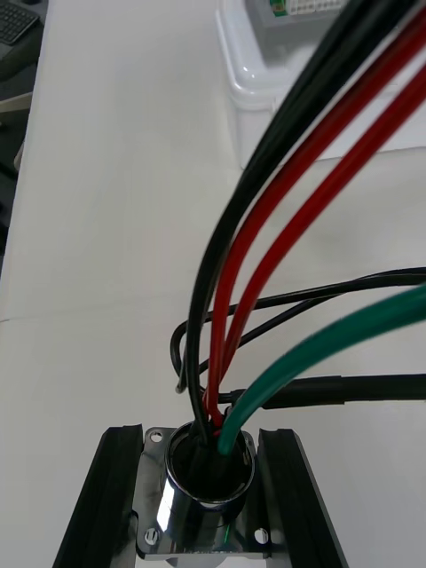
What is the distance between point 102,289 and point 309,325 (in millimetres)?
192

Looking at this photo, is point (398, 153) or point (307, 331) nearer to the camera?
point (307, 331)

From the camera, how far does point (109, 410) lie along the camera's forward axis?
0.920 feet

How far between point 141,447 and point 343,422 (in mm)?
214

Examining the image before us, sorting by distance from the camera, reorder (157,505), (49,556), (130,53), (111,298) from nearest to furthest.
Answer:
(157,505)
(49,556)
(111,298)
(130,53)

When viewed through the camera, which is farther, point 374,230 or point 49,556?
point 374,230

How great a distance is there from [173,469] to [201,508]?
0.037 ft

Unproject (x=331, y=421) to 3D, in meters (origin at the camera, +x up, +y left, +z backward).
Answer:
(-0.105, -0.092, -0.263)

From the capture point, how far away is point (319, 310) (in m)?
0.302

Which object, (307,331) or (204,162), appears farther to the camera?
(204,162)

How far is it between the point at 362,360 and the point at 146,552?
242 millimetres

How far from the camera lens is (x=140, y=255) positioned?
344 mm

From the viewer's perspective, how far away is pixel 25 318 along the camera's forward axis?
0.324 meters

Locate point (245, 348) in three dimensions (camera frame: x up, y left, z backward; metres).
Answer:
(-0.055, -0.030, -0.292)

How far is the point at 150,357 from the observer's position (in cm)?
29.7

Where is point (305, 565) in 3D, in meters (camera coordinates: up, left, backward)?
(-0.052, -0.018, -0.063)

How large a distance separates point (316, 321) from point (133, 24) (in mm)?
526

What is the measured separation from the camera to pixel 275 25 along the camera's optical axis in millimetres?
245

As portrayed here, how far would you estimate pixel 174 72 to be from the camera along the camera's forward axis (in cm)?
46.7

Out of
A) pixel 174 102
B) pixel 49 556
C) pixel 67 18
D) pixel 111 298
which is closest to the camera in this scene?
pixel 49 556

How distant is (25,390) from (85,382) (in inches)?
2.08

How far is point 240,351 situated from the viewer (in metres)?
0.291

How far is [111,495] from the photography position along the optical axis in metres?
0.077
